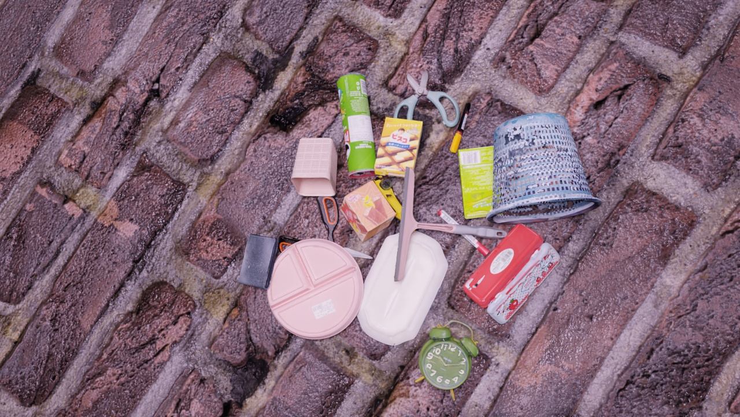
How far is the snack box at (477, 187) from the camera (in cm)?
118.9
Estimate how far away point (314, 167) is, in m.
1.174
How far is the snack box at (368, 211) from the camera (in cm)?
118.9
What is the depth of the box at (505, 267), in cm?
116.9
